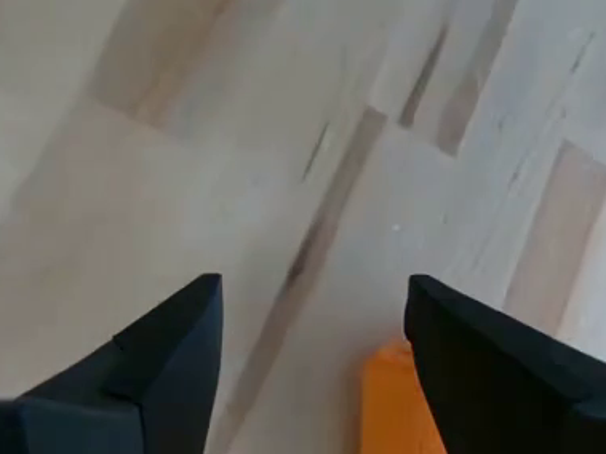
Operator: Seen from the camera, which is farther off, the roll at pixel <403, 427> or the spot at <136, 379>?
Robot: the roll at pixel <403, 427>
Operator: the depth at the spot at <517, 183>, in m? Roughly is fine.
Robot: about 0.22 m
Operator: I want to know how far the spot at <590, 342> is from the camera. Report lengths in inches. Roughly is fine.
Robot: about 9 in
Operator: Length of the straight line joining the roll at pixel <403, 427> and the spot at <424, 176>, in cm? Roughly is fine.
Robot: about 9 cm
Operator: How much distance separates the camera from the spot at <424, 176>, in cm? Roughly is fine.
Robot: about 20 cm
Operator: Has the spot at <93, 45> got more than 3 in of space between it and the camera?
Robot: yes
